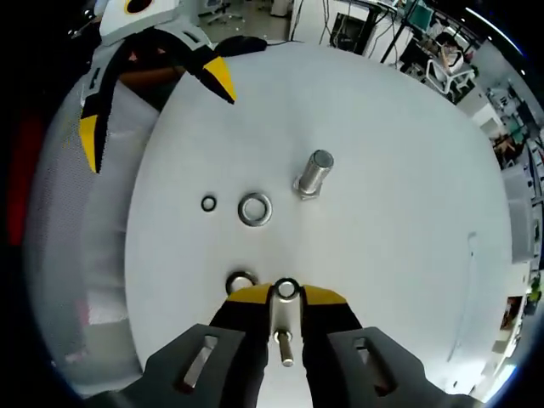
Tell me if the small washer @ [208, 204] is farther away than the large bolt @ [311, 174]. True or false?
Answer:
True.
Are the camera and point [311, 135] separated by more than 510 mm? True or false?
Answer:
False.
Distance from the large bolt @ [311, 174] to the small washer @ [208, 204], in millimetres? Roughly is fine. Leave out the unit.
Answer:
112
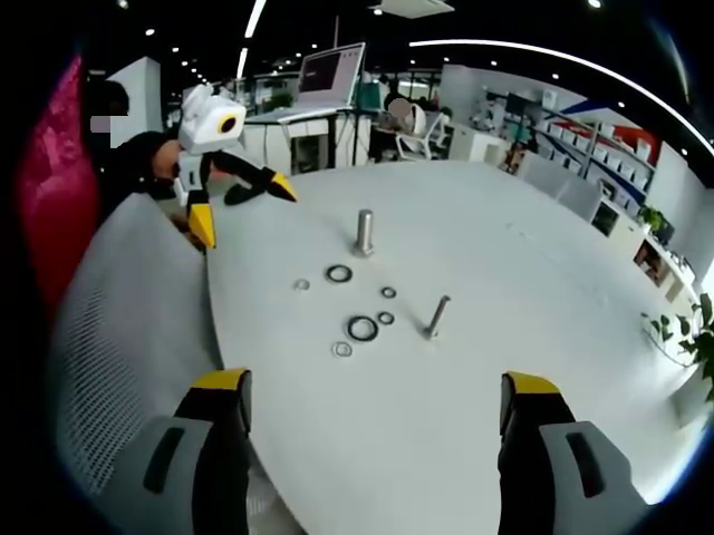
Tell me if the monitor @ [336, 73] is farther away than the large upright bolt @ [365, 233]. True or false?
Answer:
True.
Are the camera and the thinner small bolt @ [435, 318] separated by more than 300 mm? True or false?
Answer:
False.
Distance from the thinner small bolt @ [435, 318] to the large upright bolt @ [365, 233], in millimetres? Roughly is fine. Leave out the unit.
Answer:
151
